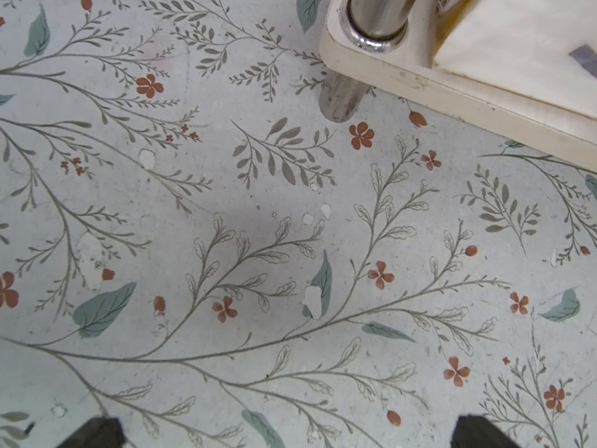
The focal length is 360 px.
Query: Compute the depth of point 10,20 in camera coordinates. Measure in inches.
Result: about 8.1 in
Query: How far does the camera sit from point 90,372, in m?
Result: about 0.169 m
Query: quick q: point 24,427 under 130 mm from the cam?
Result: no
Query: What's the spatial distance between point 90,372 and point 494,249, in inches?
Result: about 8.7 in
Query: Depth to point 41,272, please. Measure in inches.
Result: about 7.0 in
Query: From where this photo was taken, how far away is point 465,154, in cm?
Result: about 22.4 cm
